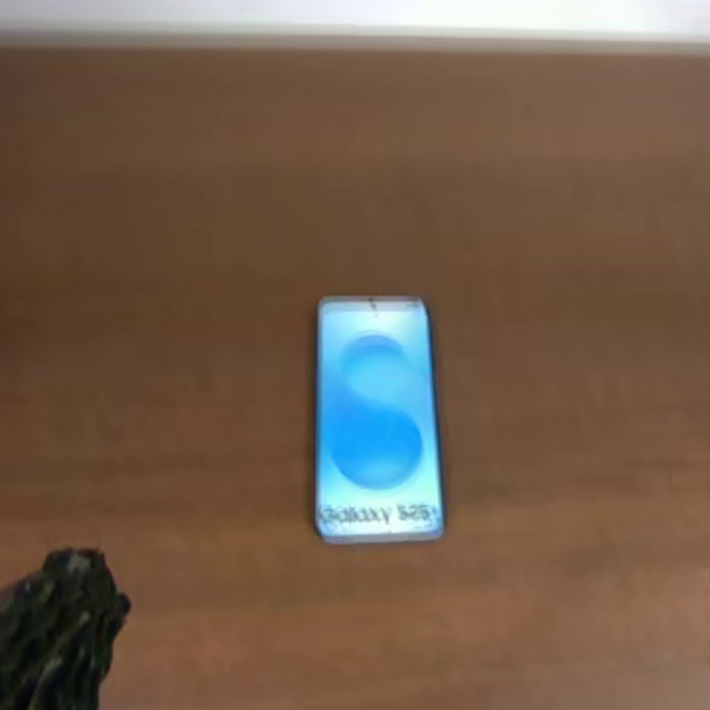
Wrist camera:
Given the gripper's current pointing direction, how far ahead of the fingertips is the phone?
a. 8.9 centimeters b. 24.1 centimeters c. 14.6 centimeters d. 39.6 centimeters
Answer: b.
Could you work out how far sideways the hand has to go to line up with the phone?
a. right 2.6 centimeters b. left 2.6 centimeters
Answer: b.
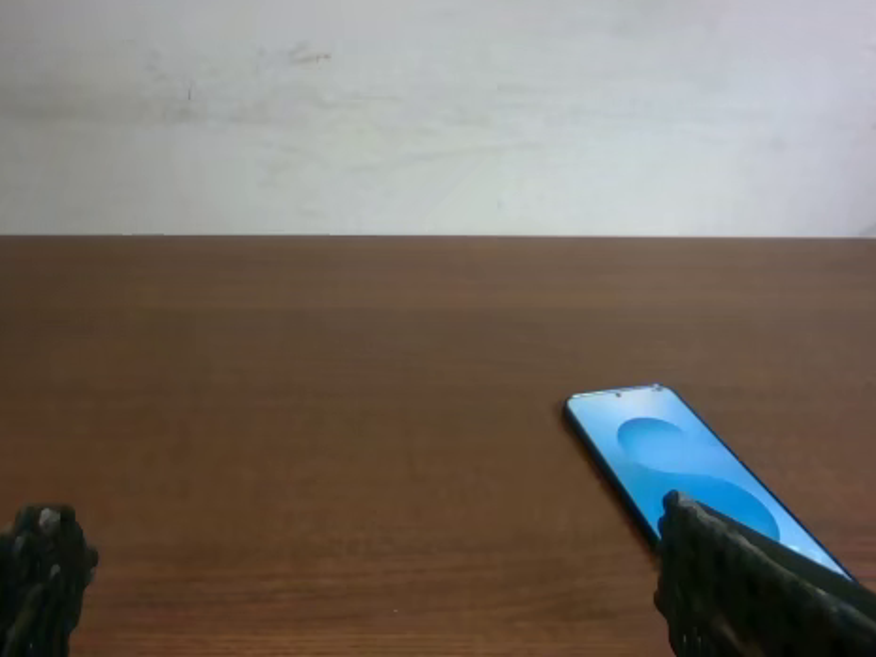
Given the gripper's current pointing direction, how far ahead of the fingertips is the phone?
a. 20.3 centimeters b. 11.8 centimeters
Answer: a.
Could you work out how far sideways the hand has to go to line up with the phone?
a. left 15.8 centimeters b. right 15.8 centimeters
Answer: b.
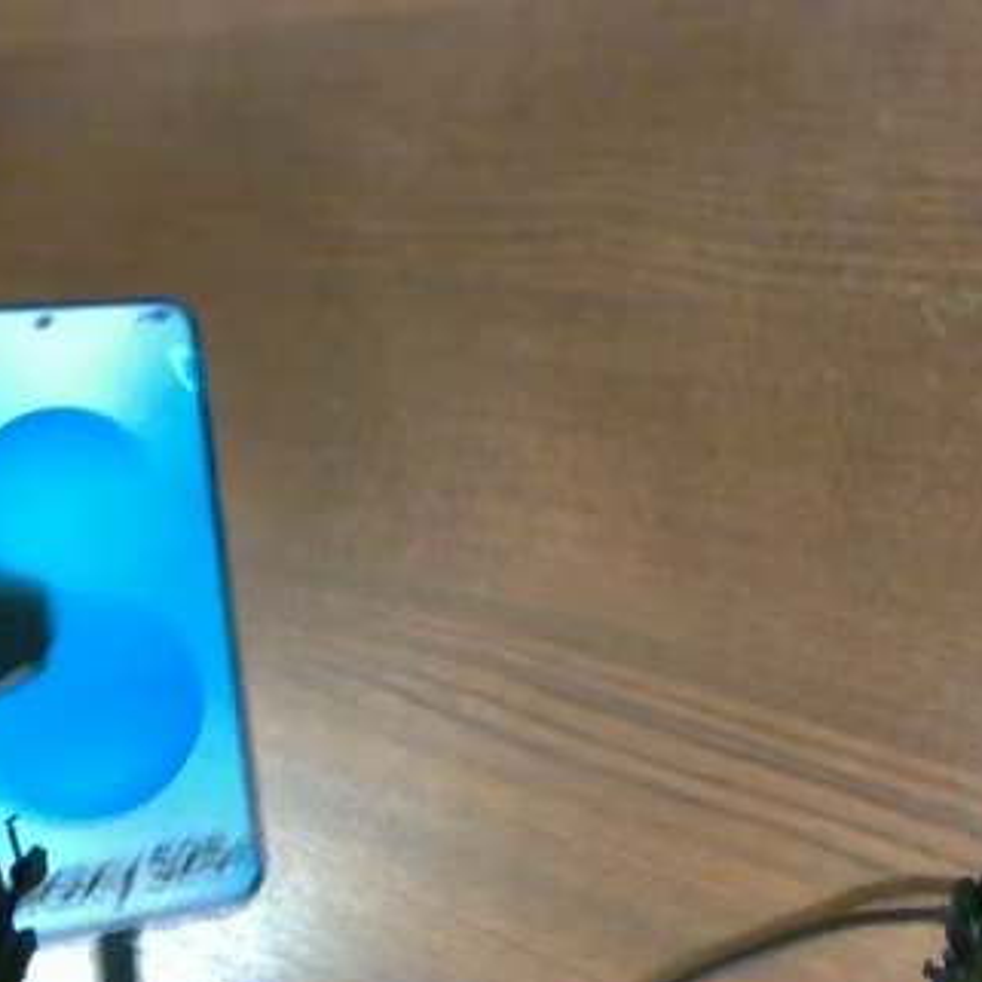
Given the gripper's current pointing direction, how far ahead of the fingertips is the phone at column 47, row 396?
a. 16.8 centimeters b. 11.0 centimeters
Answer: a.
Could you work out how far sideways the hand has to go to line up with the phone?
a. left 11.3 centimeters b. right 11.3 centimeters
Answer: a.
